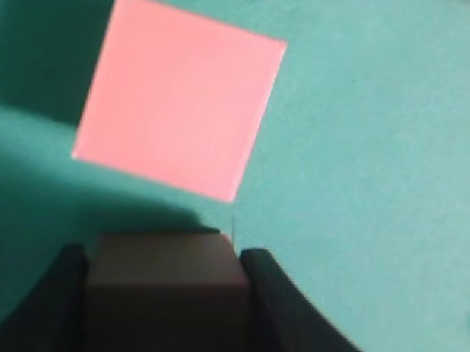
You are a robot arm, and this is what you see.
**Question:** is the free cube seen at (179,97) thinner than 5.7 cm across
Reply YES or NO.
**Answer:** YES

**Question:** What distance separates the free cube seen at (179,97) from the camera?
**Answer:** 9.8 cm

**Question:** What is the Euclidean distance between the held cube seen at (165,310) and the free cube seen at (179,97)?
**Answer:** 3.6 cm

